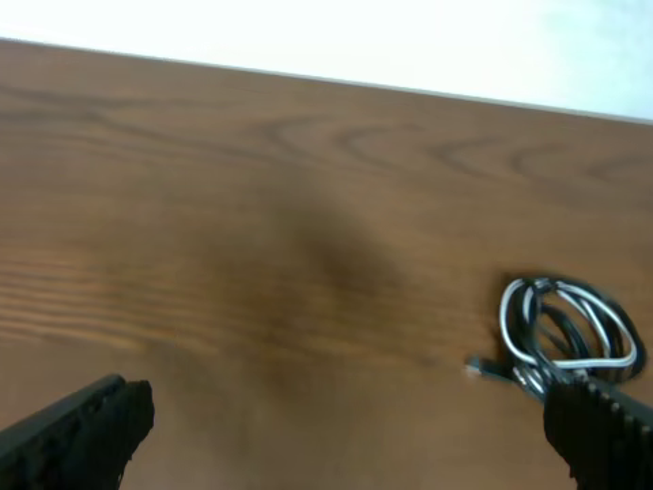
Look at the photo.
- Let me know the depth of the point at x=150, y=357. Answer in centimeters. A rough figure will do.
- about 36 centimeters
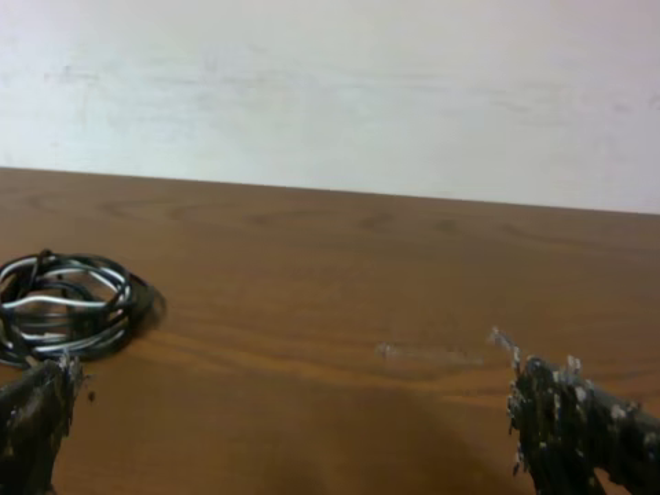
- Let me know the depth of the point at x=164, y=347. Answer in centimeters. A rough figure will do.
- about 35 centimeters
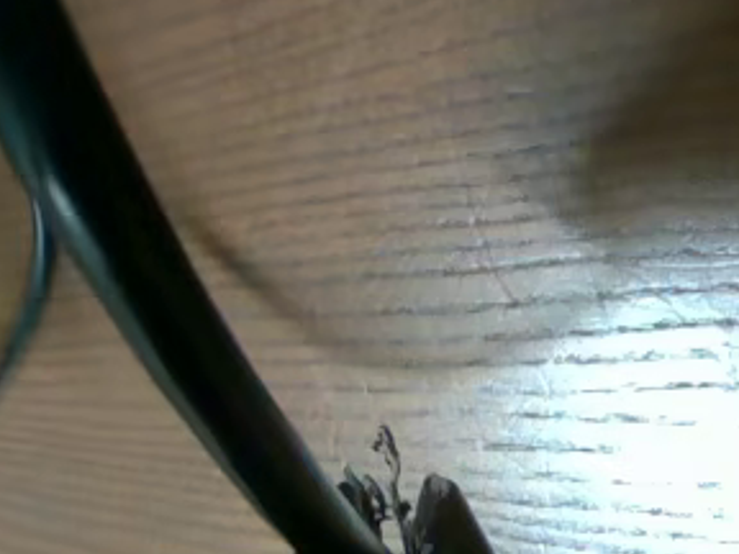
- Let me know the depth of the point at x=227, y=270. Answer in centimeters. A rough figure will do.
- about 16 centimeters
